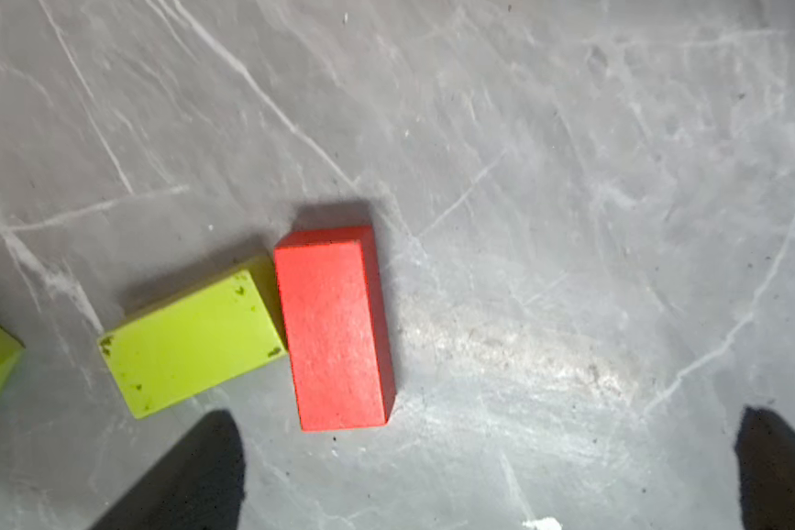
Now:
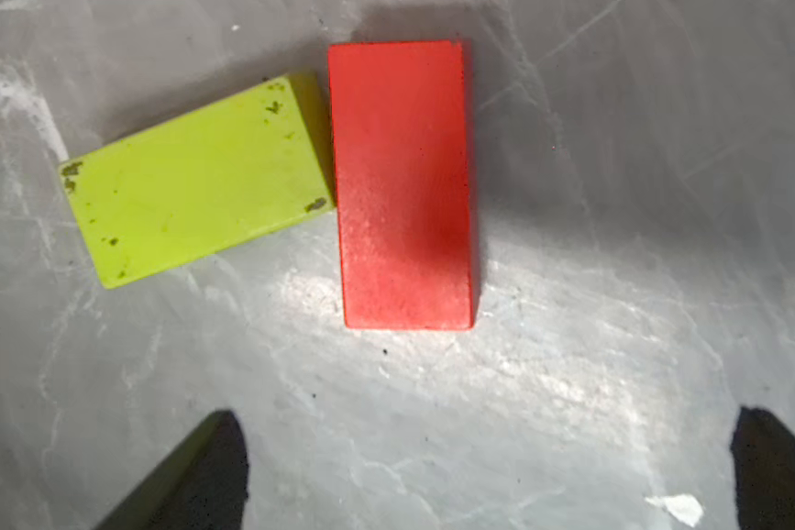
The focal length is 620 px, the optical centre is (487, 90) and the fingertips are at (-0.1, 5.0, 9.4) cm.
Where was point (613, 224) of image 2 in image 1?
[480, 341]
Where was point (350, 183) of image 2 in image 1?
[296, 337]
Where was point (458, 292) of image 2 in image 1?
[375, 401]
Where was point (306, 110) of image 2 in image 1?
[262, 289]
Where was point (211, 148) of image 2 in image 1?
[201, 320]
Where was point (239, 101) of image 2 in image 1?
[217, 288]
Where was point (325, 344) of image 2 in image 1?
[292, 438]
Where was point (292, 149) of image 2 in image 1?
[255, 316]
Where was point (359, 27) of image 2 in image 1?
[296, 221]
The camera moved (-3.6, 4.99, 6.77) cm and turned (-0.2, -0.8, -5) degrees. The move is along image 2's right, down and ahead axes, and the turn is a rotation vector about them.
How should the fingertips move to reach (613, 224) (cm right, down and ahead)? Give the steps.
Same point in image 1: (480, 341)
Lens distortion: small
Without the rotation = (480, 341) rotated by (0.2, 0.8, 5) degrees = (467, 337)
Disparity in x = 467 − 613 = -146 px
Pixels from centre = 467 − 487 = -20 px
Depth = (focal length × move right − pixels from centre × move ahead) / disparity = (620 × (-3.6) − (-20) × 6.77) / (-146) = (-2232 − (-135.4)) / (-146) = -2096.6 / (-146) = 14.4 cm
Right of the camera ≈ 2.9 cm
Down from the camera ≈ 2.9 cm
Offset = (right, down, depth) − fingertips = (2.9, 2.9, 14.4) − (-0.1, 5.0, 9.4) = (3.0, -2.1, 5.0) cm
Would the fingertips close on that exact spot? no
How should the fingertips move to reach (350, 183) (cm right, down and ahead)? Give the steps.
Same point in image 1: (296, 337)
Lens distortion: small, but non-square pixels can throw off triangulation
Depth by eye ≈ 13.7 cm
Right of the camera ≈ -3.0 cm
Down from the camera ≈ 1.9 cm
Offset = (right, down, depth) − fingertips = (-3.0, 1.9, 13.7) − (-0.1, 5.0, 9.4) = (-2.9, -3.1, 4.3) cm
Would the fingertips close on that exact spot? no
